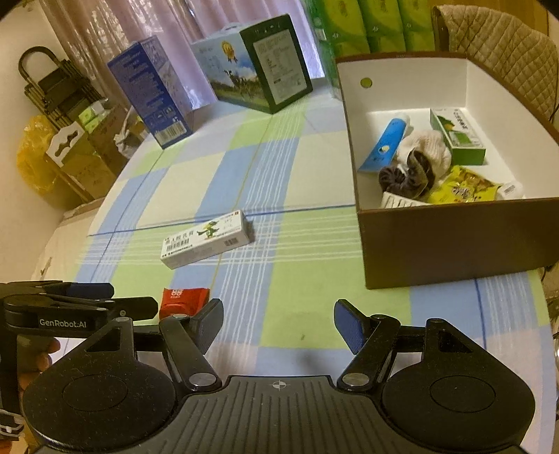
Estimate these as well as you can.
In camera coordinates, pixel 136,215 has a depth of 0.467 m.
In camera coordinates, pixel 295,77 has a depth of 0.490 m.
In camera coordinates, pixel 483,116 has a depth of 0.300 m.
